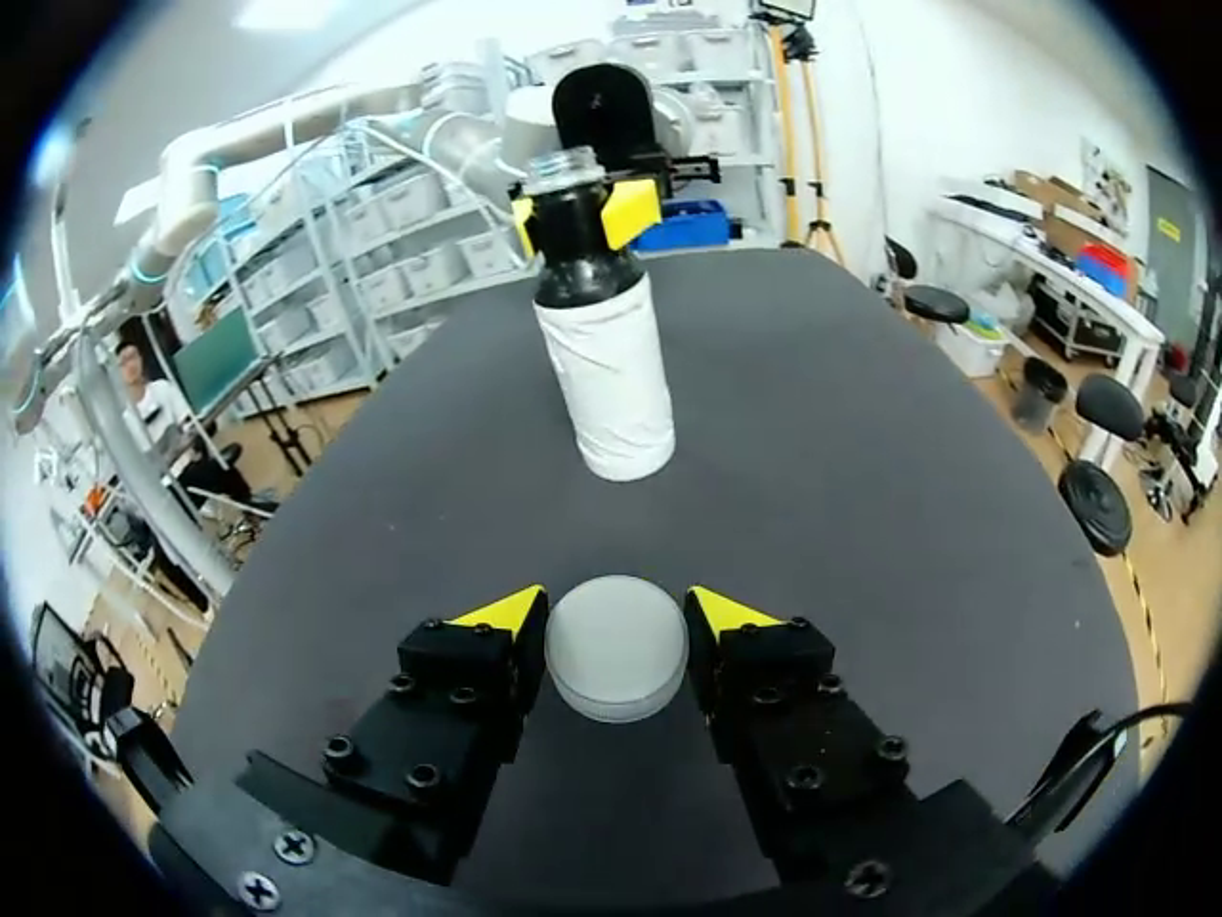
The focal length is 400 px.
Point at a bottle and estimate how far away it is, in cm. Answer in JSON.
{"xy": [596, 316], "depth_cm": 18.5}
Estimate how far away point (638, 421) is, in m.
0.23
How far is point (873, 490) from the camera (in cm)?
21.1
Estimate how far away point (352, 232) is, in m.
1.65
